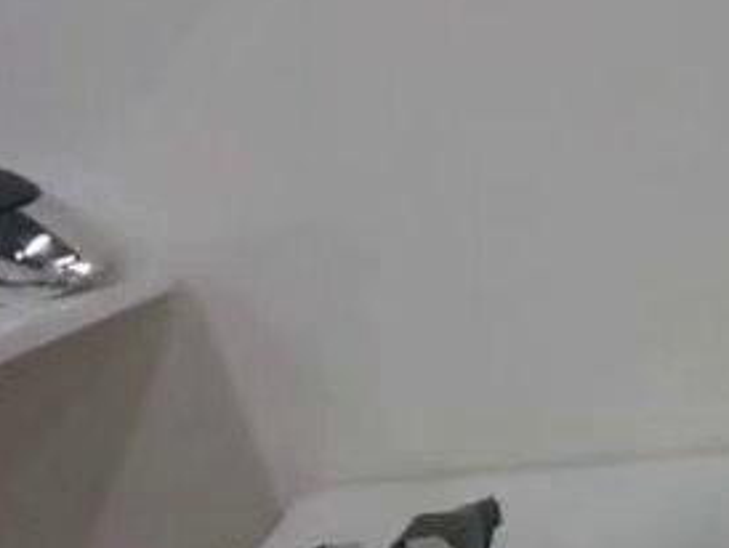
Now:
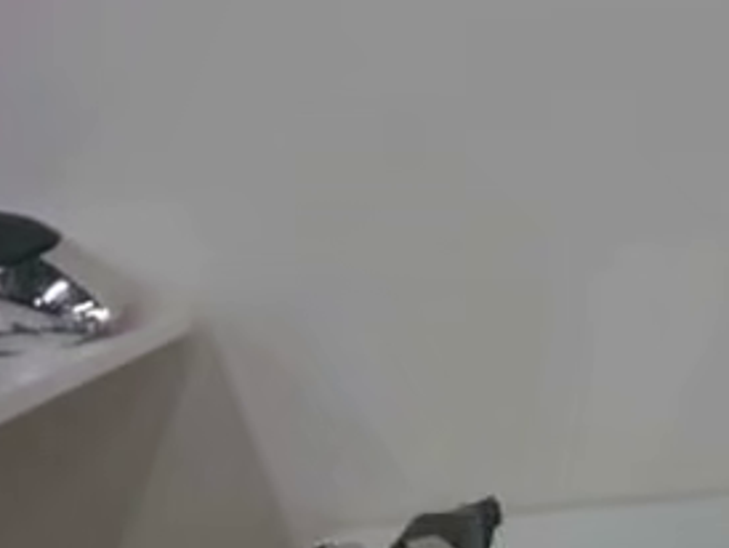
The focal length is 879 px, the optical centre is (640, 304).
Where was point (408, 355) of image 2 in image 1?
[392, 312]
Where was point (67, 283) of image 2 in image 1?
[49, 236]
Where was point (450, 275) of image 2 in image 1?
[434, 232]
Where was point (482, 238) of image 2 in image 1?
[466, 194]
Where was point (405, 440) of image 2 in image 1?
[389, 397]
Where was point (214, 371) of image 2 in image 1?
[197, 327]
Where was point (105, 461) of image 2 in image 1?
[88, 417]
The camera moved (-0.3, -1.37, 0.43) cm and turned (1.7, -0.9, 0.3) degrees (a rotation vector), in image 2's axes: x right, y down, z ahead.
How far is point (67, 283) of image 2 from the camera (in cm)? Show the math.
Same point in image 1: (49, 236)
Lens distortion: too large to triangulate
Depth by eye ≈ 65.7 cm
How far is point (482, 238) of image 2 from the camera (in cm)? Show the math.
Same point in image 1: (466, 194)
Lens distortion: small
Without the rotation = (466, 194) rotated by (-1.7, 0.9, -0.3) degrees = (480, 222)
Disparity in y = 222 − 238 = -16 px
Pixels from centre = 222 − 304 = -82 px
Depth = (focal length × move down − pixels from centre × move ahead) / disparity = (879 × (-1.37) − (-82) × 0.43) / (-16) = (-1204.23 − (-35.26)) / (-16) = -1168.97 / (-16) = 73.1 cm
